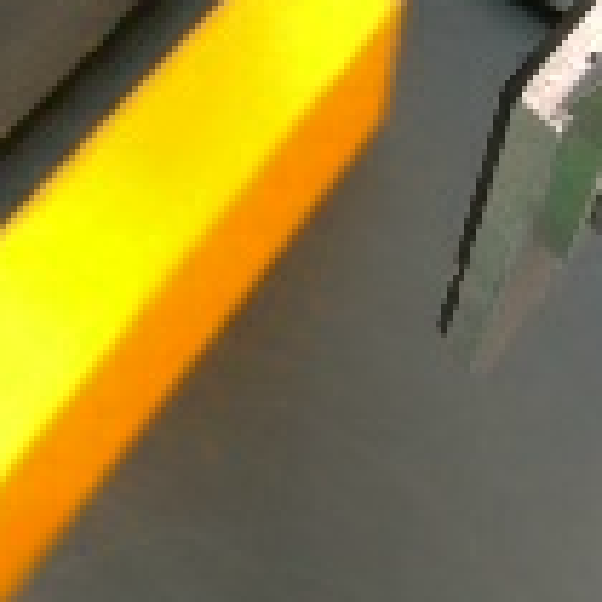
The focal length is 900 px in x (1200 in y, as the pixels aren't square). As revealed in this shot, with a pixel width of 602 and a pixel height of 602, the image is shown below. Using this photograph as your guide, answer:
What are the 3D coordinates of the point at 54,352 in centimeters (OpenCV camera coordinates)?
(-5.4, 0.8, 19.2)

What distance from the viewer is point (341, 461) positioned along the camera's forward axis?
0.750ft

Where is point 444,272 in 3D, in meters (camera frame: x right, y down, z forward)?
(0.040, -0.006, 0.258)

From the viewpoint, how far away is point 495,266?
0.133m

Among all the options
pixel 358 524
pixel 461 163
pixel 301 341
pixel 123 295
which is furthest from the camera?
pixel 461 163

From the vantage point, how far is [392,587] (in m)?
0.215

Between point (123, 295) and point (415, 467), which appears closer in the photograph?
point (123, 295)

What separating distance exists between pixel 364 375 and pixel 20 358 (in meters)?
0.092

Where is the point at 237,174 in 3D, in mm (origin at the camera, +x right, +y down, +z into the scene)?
(-16, -23, 219)

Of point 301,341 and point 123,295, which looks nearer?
point 123,295

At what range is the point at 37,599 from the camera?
20.5 cm

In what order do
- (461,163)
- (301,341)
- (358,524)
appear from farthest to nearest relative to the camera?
(461,163)
(301,341)
(358,524)

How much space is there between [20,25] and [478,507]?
6.45 inches

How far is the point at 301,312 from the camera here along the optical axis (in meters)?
0.248

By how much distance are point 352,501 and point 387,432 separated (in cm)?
1.8

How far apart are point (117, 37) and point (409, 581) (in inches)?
6.32

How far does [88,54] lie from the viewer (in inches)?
11.20

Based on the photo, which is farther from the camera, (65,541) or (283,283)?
(283,283)

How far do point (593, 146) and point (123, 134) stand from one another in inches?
5.33

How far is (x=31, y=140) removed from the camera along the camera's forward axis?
0.266 m

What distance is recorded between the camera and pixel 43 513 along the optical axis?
0.658ft

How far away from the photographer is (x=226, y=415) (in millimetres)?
231

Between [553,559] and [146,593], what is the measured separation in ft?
0.321
